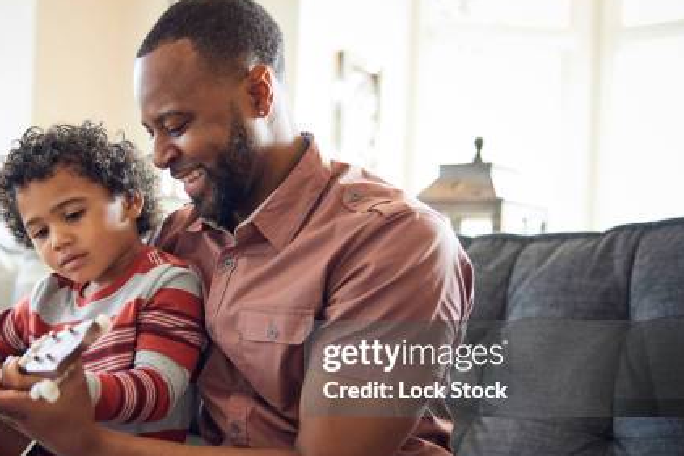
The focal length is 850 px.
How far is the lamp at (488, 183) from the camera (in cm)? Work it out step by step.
Endpoints: (418, 195), (546, 227)
Physical size ≈ 40.0 cm
Size in pixels = √((546 − 418)² + (227 − 195)²) = 132 px
Distance from the camera = focal length × physical size / size in pixels = 850 × 40.0 / 132 = 257.6 cm
